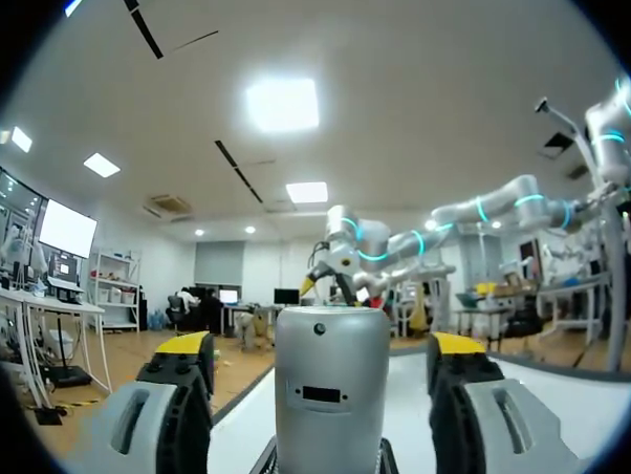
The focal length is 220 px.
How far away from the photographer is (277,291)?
475.7 centimetres

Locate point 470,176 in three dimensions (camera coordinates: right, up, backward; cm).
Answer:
(243.2, 97.0, -280.3)

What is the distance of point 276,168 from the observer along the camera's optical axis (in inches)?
112.79

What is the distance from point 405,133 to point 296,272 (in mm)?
3810

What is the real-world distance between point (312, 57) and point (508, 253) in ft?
17.700

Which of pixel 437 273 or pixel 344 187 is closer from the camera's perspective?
pixel 437 273

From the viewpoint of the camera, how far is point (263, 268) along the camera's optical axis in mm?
5067

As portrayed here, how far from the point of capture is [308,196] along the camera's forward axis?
366.9 centimetres

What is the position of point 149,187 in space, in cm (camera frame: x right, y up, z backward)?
(-282.1, 85.0, -292.4)

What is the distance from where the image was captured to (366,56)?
1.297 meters

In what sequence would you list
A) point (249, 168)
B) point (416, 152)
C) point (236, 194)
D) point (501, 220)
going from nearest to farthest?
point (416, 152) < point (249, 168) < point (236, 194) < point (501, 220)

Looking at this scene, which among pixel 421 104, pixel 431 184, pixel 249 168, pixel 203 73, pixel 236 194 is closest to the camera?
pixel 203 73

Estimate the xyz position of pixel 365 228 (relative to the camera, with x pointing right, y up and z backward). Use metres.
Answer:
(0.159, 0.029, -0.698)

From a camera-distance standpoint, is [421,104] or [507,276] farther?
[507,276]

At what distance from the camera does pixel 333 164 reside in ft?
9.239

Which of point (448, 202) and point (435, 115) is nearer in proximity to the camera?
point (435, 115)

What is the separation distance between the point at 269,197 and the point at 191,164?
1476mm

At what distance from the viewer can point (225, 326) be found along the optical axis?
4600mm

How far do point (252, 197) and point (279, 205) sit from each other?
0.535m

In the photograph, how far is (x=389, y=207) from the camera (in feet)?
13.170

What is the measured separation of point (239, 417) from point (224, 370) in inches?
104.30

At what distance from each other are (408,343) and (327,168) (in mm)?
3346

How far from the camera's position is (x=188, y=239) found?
5.199 meters
